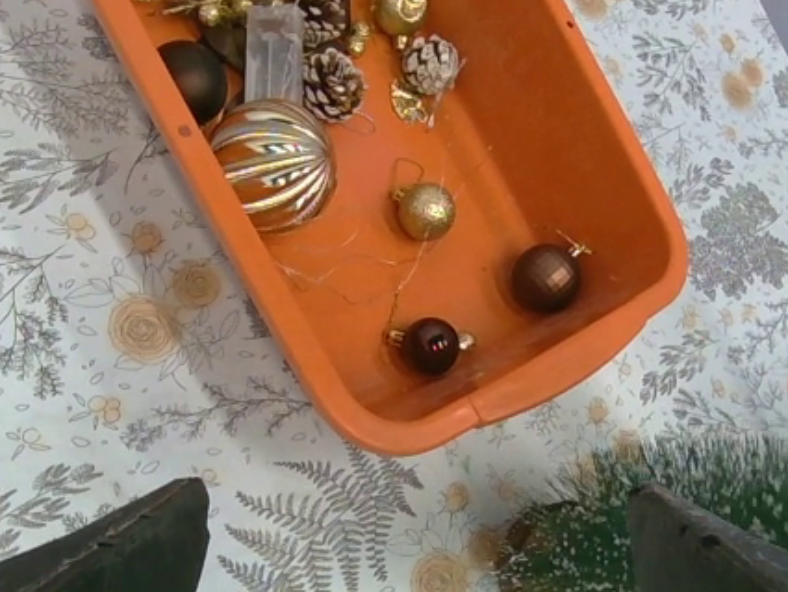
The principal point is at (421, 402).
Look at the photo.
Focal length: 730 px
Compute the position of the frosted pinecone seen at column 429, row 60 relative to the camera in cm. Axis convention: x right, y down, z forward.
0.5, -23.8, 50.1
